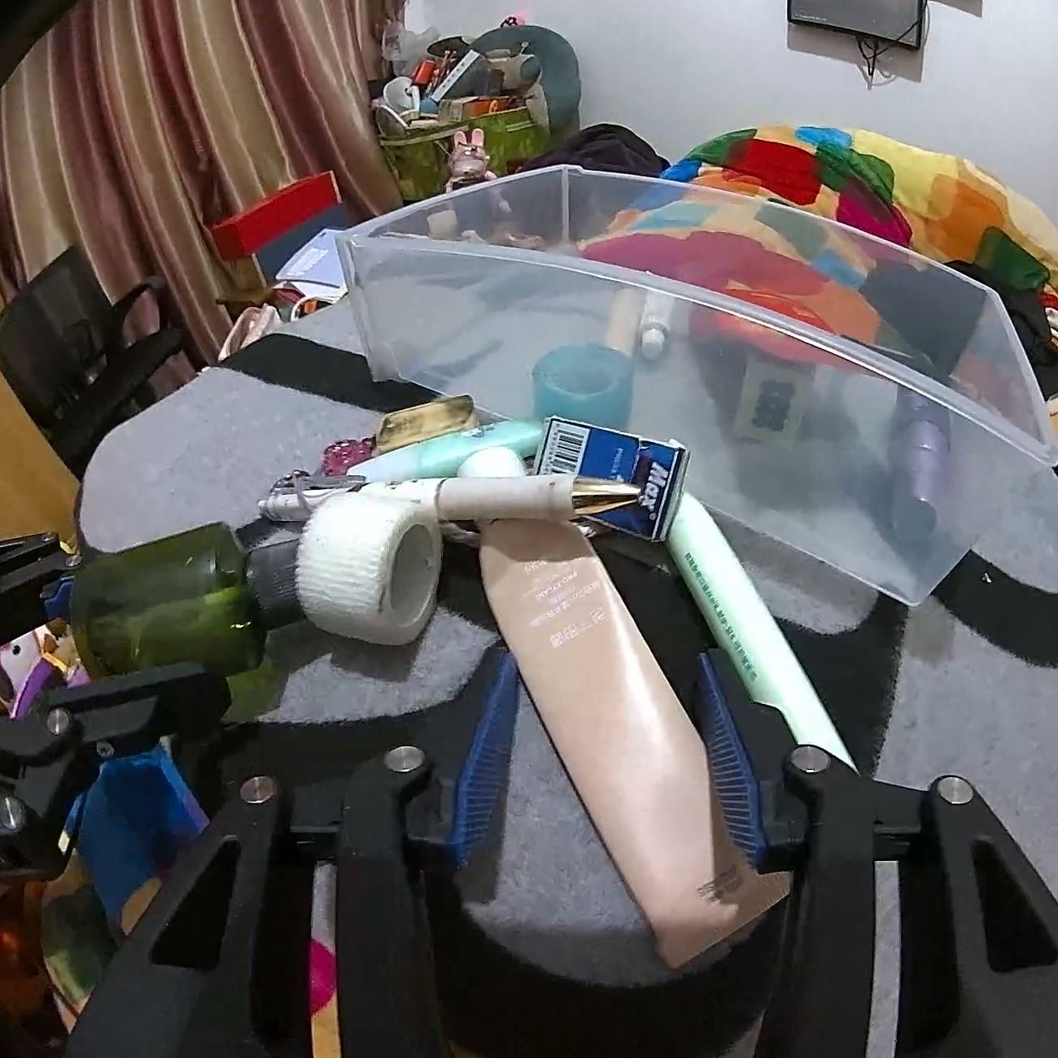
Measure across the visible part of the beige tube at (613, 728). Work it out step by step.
Actual size ≈ 3.0 cm
Endpoints: (560, 760), (674, 692)
Apparent size = √((674 − 560)² + (760 − 692)²) = 133 px
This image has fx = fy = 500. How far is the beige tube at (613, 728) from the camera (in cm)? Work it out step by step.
Depth = focal length × actual size / apparent size = 500 × 3.0 / 133 = 11.3 cm
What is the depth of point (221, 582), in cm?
9.6
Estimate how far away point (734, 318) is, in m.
0.111
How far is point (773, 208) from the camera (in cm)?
20.4
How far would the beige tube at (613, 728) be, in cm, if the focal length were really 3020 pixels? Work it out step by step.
Depth = focal length × actual size / apparent size = 3020 × 3.0 / 133 = 68.1 cm
